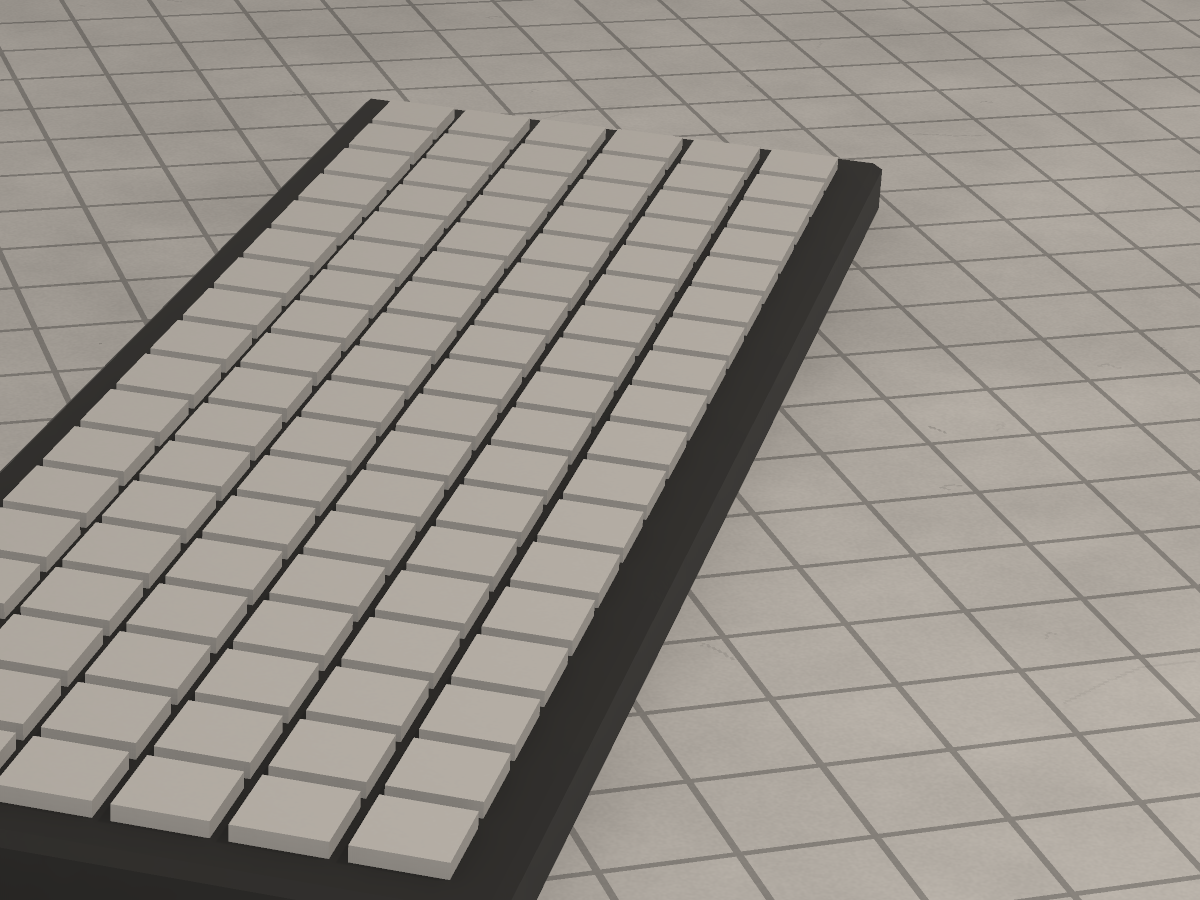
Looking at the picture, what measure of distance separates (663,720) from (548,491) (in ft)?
0.205

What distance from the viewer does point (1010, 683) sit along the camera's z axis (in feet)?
1.999

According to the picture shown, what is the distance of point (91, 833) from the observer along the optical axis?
0.519 meters

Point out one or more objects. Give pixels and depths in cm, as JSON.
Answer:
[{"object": "keyboard", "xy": [397, 509], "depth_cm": 62.2}]

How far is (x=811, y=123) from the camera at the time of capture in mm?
888

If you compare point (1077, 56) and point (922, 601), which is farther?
point (1077, 56)

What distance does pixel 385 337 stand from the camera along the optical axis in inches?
27.41

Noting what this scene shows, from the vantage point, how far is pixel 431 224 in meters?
0.757

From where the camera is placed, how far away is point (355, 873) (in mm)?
512

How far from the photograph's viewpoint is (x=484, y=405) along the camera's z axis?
0.667 metres

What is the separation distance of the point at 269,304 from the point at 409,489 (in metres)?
0.094

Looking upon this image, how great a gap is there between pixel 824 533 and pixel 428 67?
29.2 cm

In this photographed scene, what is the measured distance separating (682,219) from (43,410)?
15.8 centimetres

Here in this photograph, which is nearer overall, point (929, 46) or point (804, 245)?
point (804, 245)

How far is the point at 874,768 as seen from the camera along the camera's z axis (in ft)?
1.898

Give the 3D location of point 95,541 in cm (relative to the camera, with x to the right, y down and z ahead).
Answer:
(-8.9, 1.6, 60.4)

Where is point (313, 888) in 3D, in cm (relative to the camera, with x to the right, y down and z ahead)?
(-4.3, 6.5, 50.9)

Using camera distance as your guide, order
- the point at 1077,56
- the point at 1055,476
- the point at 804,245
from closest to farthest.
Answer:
the point at 1055,476 < the point at 804,245 < the point at 1077,56
